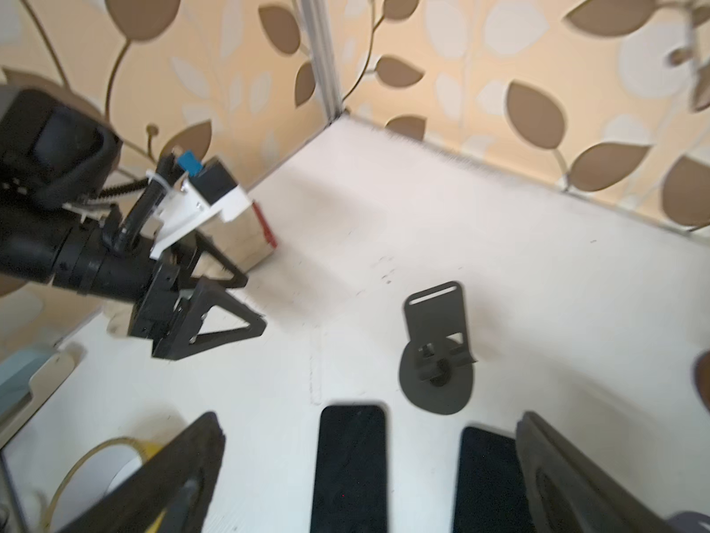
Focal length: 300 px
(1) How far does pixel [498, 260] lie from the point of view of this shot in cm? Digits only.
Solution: 40.1
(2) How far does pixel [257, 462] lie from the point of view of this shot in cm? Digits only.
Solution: 31.5
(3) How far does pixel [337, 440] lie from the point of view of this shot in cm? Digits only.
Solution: 31.5
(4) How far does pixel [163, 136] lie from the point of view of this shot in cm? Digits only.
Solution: 47.1
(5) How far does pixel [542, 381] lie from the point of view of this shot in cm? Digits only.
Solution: 31.3
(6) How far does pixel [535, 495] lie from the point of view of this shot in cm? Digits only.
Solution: 8.9
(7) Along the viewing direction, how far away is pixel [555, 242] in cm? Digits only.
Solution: 40.3
